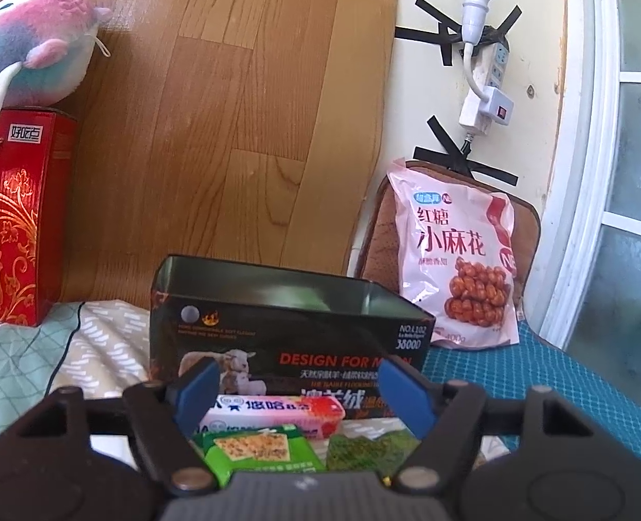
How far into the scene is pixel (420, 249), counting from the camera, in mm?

About 451 mm.

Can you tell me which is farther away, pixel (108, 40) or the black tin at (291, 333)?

Pixel (108, 40).

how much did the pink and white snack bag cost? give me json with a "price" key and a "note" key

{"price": null, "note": "can't tell what it cost from the photo"}

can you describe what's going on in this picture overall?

a dark gripper with blue pads is reaching toward some packaged snacks lying in front of an open black box. a pink and white snack bag leans against something brown on the right, and a red box with a fluffy toy on top stands on the left. behind them there's a wood-look surface and a power strip held on with black tape.

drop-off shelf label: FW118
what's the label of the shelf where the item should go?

it's FW118

